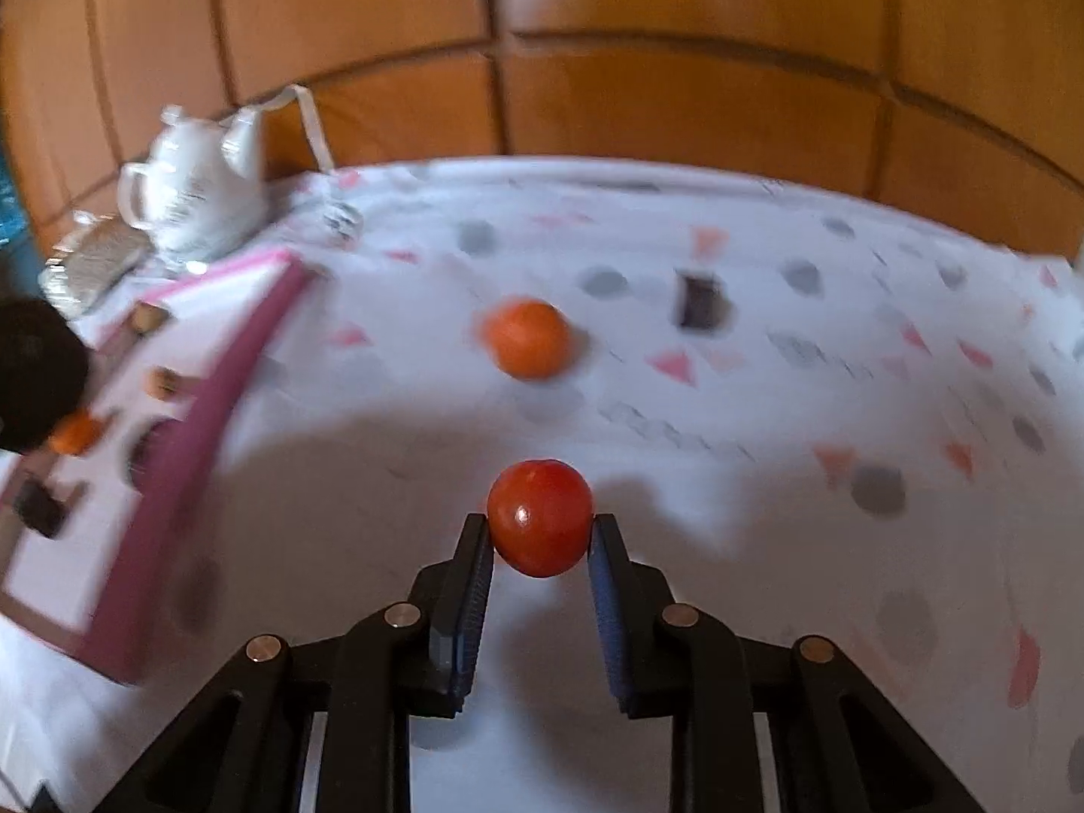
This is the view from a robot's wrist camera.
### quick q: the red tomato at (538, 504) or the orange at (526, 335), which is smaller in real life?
the red tomato

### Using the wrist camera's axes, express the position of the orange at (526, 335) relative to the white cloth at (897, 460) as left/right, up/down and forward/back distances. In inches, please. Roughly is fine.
7 in left, 2 in up, 2 in forward

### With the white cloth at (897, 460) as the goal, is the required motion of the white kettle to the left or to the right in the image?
right

